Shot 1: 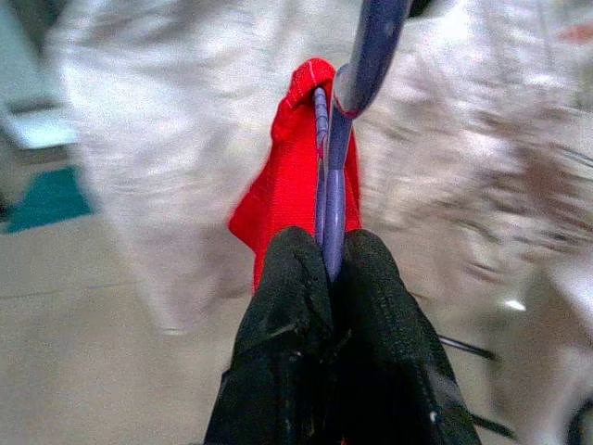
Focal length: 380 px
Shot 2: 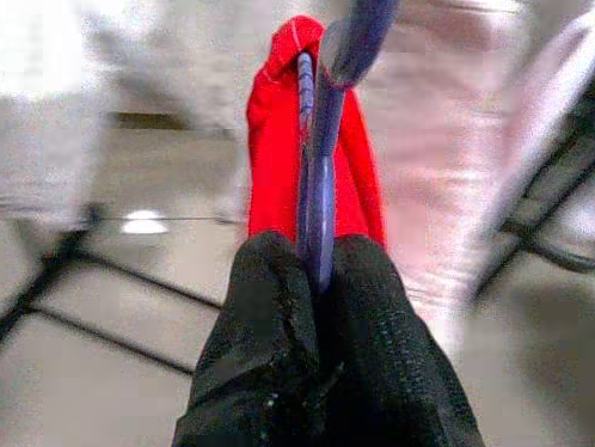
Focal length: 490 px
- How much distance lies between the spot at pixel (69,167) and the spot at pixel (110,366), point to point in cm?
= 46.2
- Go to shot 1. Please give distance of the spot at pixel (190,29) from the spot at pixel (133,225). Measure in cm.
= 20.8
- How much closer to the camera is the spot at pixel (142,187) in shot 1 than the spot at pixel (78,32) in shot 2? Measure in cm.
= 8.9
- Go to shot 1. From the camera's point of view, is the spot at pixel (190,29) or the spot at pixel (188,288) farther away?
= spot at pixel (188,288)
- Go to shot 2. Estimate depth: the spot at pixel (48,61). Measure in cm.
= 43.1
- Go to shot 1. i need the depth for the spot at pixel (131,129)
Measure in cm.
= 35.7
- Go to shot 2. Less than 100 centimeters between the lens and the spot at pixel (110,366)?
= yep
